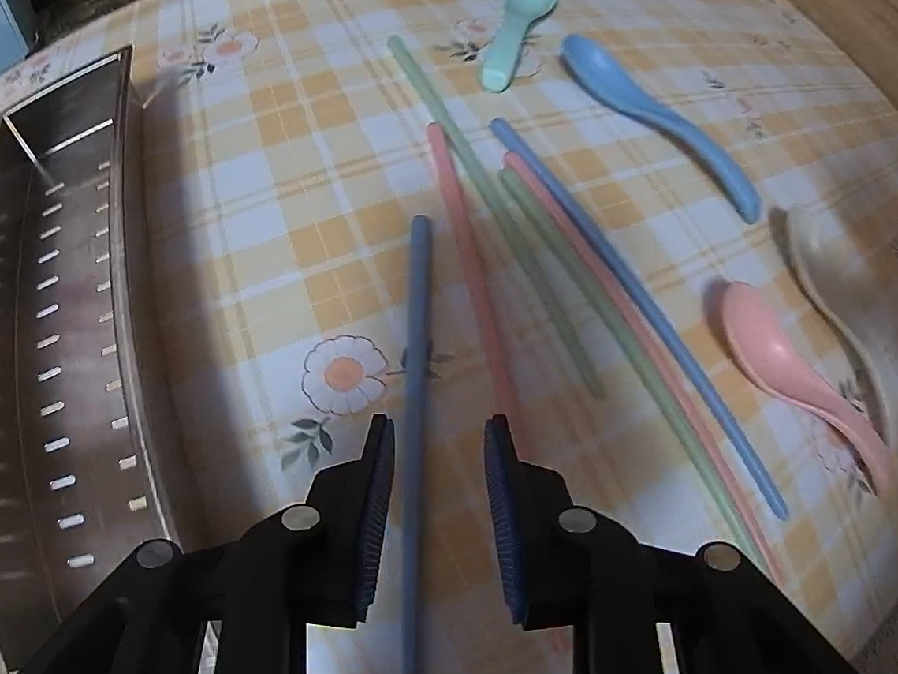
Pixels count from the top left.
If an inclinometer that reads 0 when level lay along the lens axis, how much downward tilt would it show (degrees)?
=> 66°
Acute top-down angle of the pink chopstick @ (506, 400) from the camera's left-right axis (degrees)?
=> 77°
